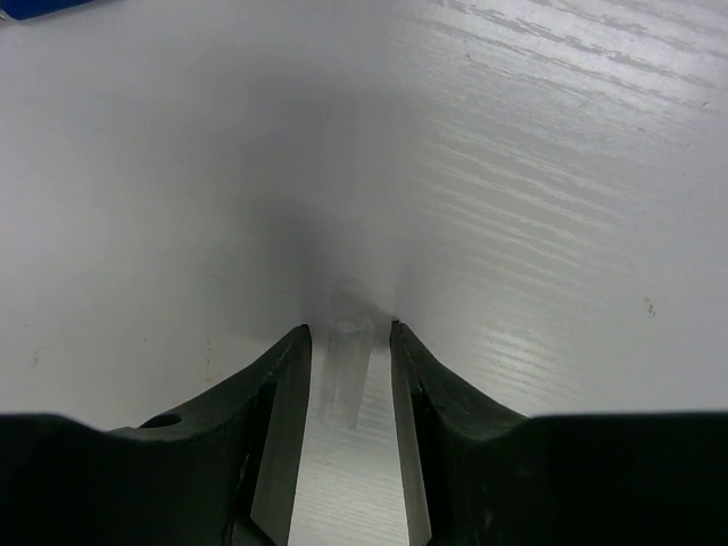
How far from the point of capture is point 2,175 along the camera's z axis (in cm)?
13.6

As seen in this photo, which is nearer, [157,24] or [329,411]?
[157,24]

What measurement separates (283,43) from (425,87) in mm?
40

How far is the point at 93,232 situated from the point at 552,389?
0.161 meters

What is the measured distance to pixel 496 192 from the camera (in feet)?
0.430

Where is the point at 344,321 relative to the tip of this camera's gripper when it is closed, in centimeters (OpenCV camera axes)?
(-0.2, -0.4, 0.0)

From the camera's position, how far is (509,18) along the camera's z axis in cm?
11.5

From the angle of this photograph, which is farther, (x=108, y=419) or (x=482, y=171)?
(x=108, y=419)

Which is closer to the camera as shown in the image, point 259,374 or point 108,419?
point 259,374

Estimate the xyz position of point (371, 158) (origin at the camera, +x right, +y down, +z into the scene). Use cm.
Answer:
(0.1, -3.4, 12.9)

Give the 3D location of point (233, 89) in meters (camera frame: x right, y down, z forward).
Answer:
(-0.037, -0.052, 0.124)

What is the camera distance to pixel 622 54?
0.116 metres

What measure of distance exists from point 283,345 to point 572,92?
104mm

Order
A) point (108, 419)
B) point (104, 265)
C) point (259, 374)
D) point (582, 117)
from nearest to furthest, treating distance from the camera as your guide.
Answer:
point (259, 374) < point (582, 117) < point (104, 265) < point (108, 419)

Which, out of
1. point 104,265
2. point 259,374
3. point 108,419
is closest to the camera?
point 259,374

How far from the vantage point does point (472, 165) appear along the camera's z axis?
0.129 meters

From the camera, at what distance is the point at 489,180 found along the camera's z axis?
13.0 cm

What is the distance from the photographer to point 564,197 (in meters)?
0.131

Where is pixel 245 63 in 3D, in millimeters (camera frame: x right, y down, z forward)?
(-33, -58, 121)

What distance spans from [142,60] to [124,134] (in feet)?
0.071

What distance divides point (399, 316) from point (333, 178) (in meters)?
0.049

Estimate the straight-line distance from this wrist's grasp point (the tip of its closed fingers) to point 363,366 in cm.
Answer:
1.4

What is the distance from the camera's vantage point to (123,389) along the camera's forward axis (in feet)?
0.538

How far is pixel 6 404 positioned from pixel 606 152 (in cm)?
22.5

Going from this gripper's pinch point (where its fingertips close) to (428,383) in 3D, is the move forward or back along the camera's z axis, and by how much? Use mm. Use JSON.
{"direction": "back", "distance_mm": 56}

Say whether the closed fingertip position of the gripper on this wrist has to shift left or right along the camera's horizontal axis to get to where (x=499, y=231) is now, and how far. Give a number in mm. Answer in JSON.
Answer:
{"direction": "right", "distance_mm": 45}

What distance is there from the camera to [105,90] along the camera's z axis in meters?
0.126
